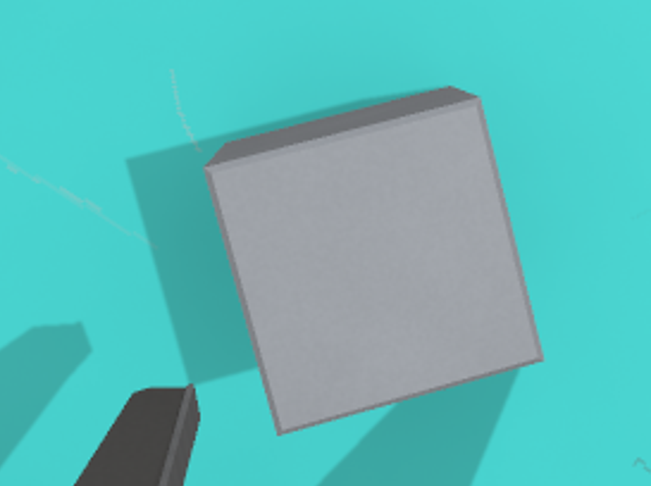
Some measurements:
Is the separation between the spot at (442, 334) and the camera under 2in? Answer yes or no.
No
How far off is the cube at pixel (373, 256) from whoever took this picture (inches)?
About 5.9in
Is the spot at (432, 163) less than 12in away from where the picture was taken? Answer yes or no.
Yes
With the spot at (382, 341) as zero, what's the depth of the spot at (621, 451) (inches)?
About 1.6in
whats closer to the camera the spot at (311, 408) or the spot at (168, 91)
The spot at (311, 408)
What depth would a depth sensor at the camera report for the spot at (158, 246) (inches)?
About 7.3in
